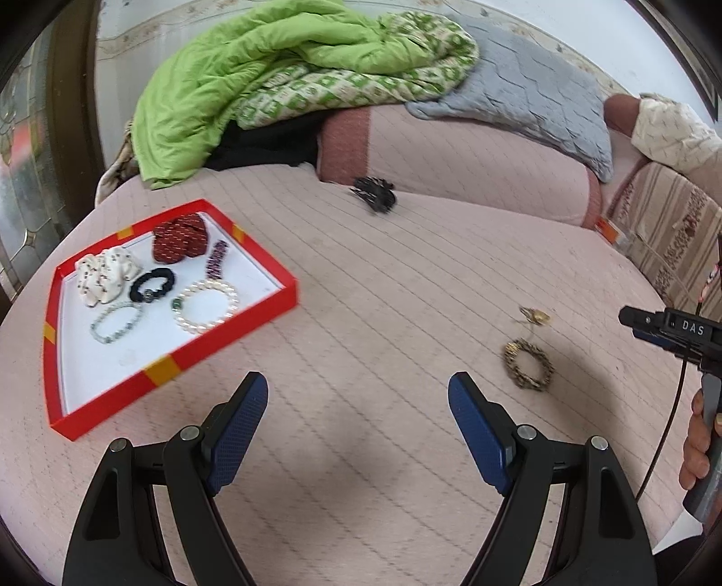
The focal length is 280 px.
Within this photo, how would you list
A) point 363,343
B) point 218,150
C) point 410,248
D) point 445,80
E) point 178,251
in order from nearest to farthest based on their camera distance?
point 363,343, point 178,251, point 410,248, point 445,80, point 218,150

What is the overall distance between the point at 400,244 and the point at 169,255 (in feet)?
0.95

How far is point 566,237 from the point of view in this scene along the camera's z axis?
0.49m

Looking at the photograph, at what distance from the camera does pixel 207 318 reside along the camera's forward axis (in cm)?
22.5

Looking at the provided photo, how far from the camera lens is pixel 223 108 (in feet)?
1.48

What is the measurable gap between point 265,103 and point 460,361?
0.58 meters

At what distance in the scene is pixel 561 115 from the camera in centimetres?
44.7

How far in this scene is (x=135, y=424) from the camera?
0.14m

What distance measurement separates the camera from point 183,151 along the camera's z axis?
41.2 cm

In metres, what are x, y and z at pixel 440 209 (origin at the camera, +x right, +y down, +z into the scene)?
(0.148, -0.167, 0.468)

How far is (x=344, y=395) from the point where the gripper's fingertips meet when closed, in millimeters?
78

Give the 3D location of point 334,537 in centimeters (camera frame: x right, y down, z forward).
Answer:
(-1.4, 13.9, 12.0)

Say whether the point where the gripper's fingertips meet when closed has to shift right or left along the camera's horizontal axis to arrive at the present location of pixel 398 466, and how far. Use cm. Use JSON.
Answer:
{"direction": "right", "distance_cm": 2.7}

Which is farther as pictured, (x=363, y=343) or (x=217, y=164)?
(x=217, y=164)

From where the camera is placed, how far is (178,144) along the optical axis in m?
0.40

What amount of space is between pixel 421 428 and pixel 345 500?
0.246 feet

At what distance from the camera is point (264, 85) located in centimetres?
44.8

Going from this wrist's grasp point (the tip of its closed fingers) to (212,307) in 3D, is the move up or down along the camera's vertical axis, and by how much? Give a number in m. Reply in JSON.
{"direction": "up", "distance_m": 0.029}

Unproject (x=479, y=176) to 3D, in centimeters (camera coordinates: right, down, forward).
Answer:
(26.8, -27.7, 52.7)

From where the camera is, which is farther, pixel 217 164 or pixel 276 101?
pixel 217 164

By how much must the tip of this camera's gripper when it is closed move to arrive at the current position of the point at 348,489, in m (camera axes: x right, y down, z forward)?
(-0.006, 0.083, 0.015)

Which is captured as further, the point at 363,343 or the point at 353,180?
the point at 353,180

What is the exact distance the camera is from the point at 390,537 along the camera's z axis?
12.2 cm

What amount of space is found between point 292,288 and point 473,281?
0.22 m

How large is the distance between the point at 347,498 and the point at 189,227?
0.32 meters

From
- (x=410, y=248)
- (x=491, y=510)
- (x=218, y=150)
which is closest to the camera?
(x=491, y=510)

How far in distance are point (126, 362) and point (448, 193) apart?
0.62 metres
